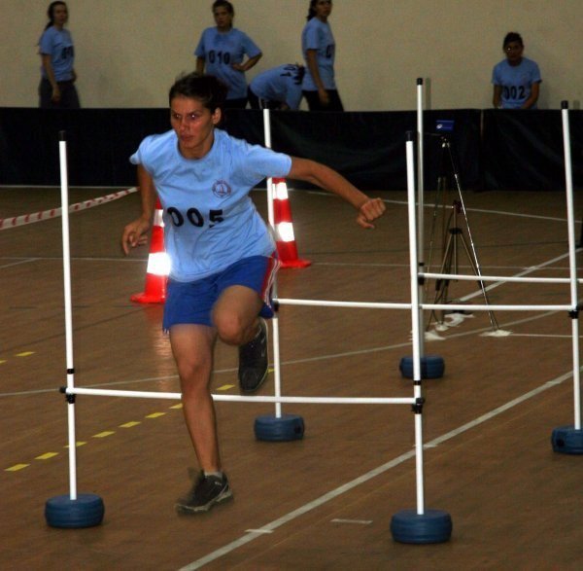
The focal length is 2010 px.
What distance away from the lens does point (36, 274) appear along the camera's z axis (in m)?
20.0

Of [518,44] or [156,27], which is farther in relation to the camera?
[156,27]

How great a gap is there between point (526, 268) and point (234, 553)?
37.9 feet

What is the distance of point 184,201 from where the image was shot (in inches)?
345

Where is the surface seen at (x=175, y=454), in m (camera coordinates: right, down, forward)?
(-0.62, 0.90, 10.70)

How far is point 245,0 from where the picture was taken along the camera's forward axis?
33491mm

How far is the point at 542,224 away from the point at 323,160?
17.9ft

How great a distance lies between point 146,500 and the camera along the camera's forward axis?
9.53 m

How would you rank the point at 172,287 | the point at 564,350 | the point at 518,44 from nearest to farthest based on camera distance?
the point at 172,287 → the point at 564,350 → the point at 518,44

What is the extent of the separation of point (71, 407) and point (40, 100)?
24.2 meters

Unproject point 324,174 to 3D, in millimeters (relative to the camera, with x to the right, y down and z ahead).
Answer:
(139, -474, 8607)

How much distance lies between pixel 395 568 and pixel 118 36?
27.6m

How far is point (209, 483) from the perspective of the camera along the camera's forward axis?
892cm

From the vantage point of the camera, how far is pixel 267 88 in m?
30.2

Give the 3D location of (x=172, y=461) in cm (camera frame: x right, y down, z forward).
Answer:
(-62, 92, 1051)

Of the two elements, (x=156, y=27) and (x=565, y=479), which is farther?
(x=156, y=27)

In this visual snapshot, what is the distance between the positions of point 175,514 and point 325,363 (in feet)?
15.9

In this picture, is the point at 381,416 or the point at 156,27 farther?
the point at 156,27

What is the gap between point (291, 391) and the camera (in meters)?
12.7

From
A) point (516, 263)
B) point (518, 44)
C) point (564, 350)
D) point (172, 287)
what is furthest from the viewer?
point (518, 44)

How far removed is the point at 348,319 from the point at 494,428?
206 inches

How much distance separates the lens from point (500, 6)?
31.3m

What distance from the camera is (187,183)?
28.8 ft
